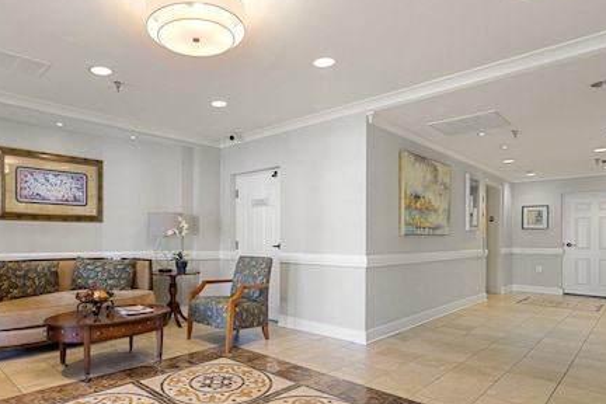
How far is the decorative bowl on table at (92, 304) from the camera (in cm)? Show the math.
Edge pixels: (77, 302), (114, 302)
Real span ≈ 33.2 cm
Apparent span = 114 - 77 = 37 px
Focal length ≈ 390 px
Depth = focal length · real span / apparent span = 390 · 33.2 / 37 = 349.9 cm
